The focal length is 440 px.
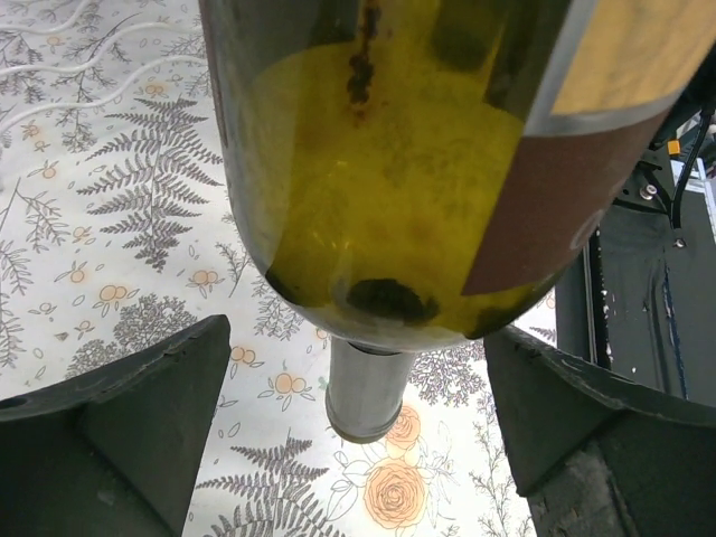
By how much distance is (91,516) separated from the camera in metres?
0.075

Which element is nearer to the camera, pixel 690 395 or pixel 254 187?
pixel 254 187

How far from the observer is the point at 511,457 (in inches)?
4.78

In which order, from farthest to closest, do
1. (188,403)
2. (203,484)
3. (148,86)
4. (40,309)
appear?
(148,86) → (40,309) → (203,484) → (188,403)

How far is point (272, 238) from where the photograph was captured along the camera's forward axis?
6.8 centimetres

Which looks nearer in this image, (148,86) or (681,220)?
(148,86)

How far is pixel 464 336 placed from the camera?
75mm

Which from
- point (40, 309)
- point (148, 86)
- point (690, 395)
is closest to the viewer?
point (40, 309)

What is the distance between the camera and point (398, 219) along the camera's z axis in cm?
5.4

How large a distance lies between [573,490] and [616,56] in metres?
0.082

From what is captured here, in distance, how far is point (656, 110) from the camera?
49mm

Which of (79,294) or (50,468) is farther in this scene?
(79,294)

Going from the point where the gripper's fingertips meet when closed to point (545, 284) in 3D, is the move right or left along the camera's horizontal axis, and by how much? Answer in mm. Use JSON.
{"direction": "right", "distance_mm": 32}

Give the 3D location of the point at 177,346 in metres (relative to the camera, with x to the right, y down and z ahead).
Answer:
(-0.047, 0.019, 0.112)

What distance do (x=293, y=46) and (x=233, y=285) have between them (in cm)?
27.8

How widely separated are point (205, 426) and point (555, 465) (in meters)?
0.095

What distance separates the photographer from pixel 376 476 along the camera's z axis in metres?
0.275

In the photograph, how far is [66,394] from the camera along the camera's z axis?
0.265 feet

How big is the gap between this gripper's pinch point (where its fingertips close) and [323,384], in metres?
0.154

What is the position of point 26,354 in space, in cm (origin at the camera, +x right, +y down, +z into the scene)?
(-20.7, 5.1, 26.8)

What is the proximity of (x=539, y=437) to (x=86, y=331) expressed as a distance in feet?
0.922

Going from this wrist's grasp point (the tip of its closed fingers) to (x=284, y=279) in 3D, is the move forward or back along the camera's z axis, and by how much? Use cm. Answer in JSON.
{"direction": "back", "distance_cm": 7.6}

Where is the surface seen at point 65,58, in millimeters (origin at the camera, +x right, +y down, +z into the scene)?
(-246, -179, 360)

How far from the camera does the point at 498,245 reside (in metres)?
0.056

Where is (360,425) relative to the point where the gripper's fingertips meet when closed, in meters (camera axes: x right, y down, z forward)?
(0.002, 0.038, 0.014)

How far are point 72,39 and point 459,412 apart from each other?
0.438 m
